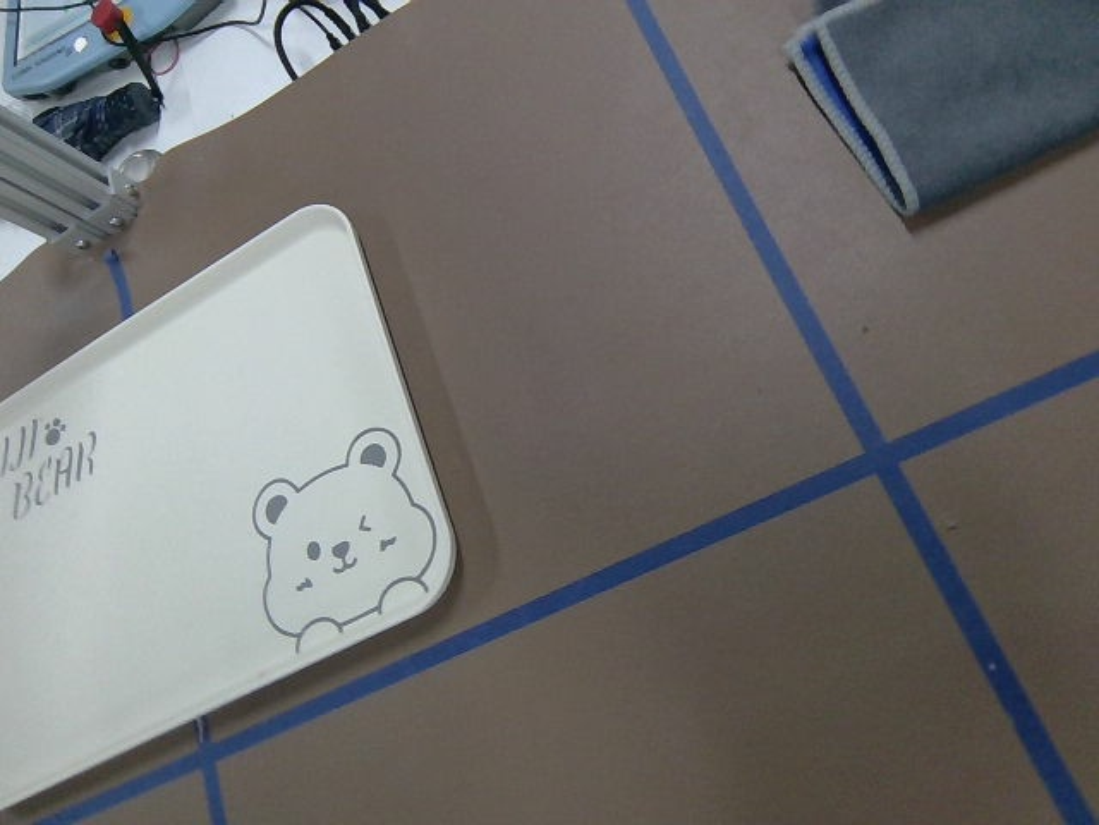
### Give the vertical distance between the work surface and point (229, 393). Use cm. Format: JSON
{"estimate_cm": 0.0}

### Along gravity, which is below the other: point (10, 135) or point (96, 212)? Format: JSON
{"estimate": "point (96, 212)"}

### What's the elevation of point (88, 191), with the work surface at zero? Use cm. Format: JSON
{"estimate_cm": 3.8}

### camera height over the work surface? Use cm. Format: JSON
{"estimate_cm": 37.0}

